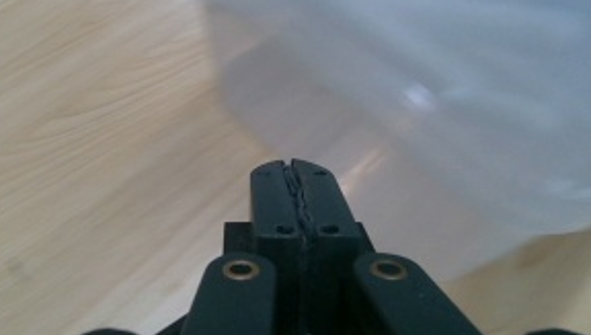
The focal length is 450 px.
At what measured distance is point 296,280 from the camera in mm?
83

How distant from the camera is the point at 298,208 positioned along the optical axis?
3.72 inches

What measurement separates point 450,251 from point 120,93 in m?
0.20

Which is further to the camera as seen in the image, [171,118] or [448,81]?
[448,81]

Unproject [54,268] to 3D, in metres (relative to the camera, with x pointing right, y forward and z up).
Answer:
(-0.120, 0.208, -0.050)

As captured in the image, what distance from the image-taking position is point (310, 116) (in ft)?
0.85

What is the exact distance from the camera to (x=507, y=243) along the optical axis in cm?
23.5

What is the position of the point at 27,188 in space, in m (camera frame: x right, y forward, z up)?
(-0.145, 0.225, -0.011)

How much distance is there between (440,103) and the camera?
0.887 ft

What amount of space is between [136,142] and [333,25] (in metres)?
0.15

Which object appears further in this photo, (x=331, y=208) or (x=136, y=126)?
(x=136, y=126)

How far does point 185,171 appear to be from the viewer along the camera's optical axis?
0.24 meters

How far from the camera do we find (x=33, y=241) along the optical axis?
0.698 feet

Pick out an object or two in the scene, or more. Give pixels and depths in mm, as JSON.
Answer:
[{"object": "box wall", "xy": [442, 50], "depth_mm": 289}]

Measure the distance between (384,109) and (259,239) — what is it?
7.77 inches

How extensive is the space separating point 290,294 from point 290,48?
22.2 centimetres

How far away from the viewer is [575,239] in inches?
9.42

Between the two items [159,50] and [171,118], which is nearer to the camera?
[171,118]
